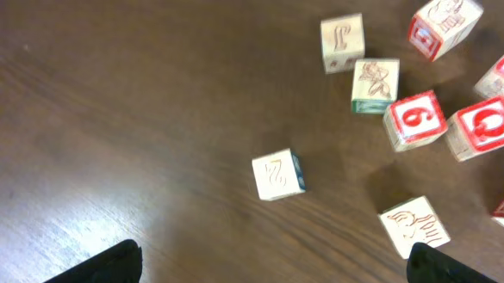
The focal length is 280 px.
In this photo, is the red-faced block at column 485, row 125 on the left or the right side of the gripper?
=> right
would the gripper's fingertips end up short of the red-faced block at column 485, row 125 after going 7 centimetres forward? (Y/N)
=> Y
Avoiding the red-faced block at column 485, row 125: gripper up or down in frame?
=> down
